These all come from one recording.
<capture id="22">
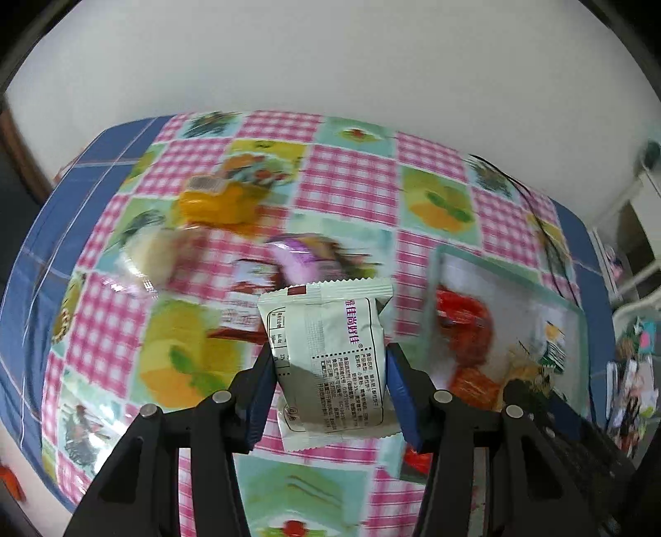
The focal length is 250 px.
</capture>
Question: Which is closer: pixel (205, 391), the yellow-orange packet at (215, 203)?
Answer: Pixel (205, 391).

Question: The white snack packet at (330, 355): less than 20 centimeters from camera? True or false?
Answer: True.

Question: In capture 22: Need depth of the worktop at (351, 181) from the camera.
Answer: 29.9 centimeters.

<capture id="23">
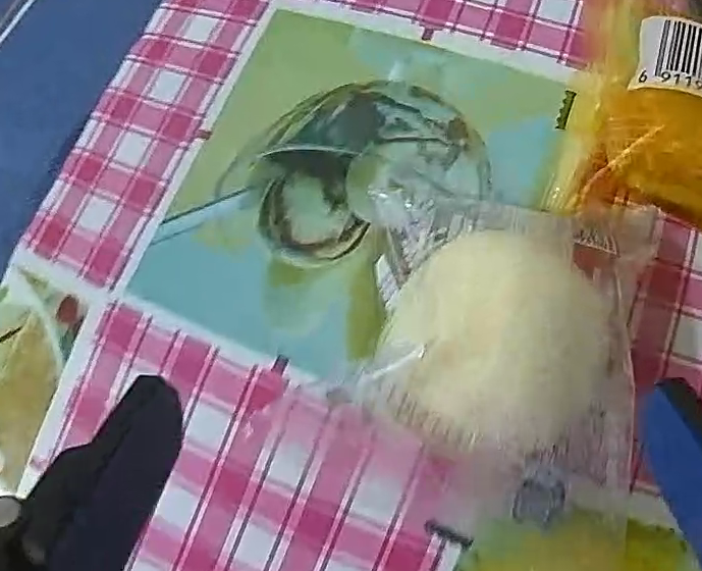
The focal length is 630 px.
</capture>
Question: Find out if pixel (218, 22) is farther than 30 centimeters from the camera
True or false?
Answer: False.

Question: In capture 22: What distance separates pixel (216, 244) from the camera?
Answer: 25.1 centimeters.

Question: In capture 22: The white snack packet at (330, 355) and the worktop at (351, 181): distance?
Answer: 25.1 centimeters.

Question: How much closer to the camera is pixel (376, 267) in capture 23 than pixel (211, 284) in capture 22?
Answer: 5.1 centimeters.

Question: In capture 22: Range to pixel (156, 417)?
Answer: 6.2 centimeters.

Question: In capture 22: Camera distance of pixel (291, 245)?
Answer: 21.0 centimeters.

